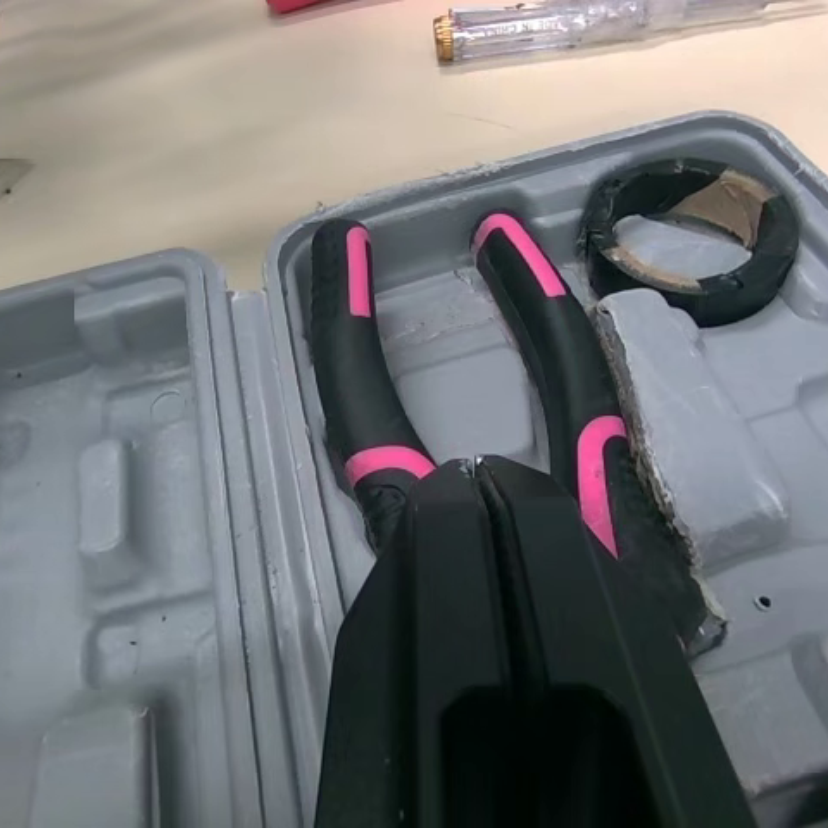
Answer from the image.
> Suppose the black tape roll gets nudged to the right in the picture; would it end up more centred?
no
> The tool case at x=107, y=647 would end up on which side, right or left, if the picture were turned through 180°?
right
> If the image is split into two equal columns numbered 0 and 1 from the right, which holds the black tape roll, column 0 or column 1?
column 0
